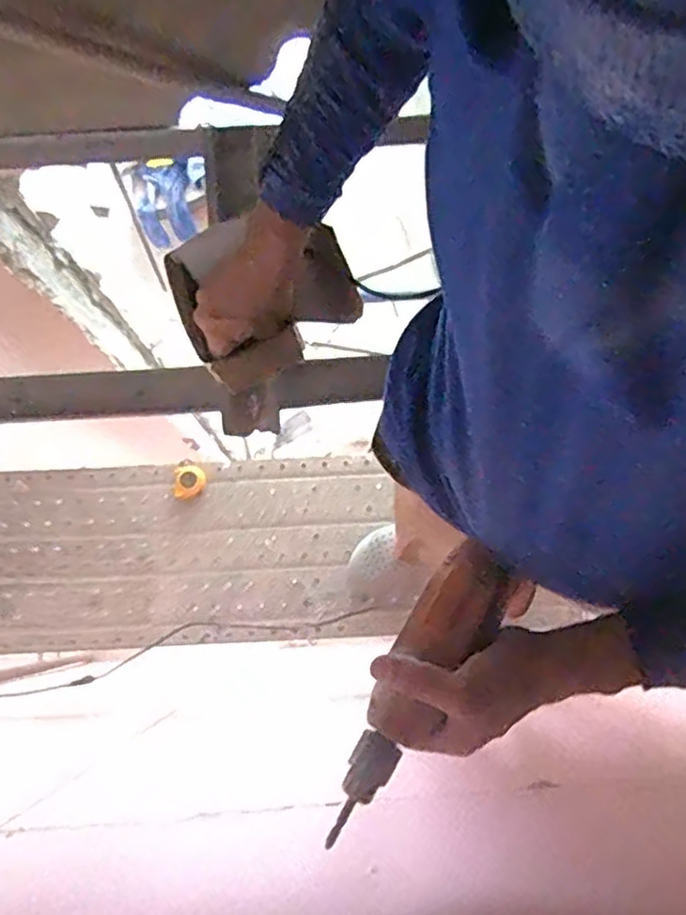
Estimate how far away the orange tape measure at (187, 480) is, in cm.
161.9
